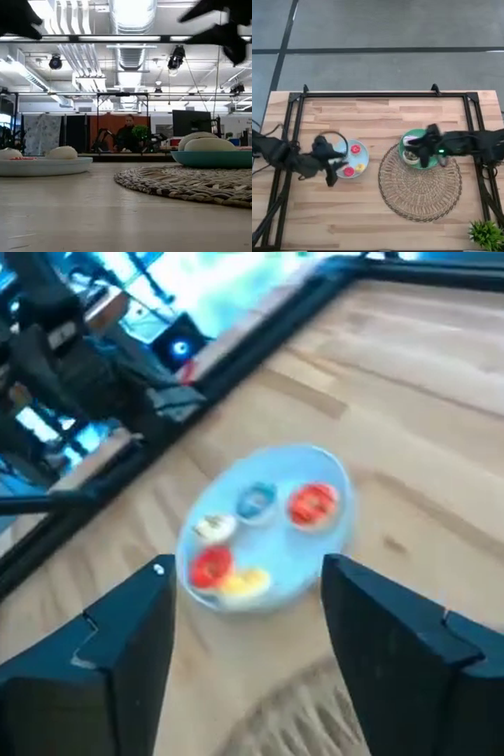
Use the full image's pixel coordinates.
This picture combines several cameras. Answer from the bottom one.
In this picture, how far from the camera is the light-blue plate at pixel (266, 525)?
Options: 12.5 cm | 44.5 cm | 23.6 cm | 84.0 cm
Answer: 44.5 cm
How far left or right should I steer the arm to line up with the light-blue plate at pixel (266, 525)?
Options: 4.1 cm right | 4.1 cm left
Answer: 4.1 cm right
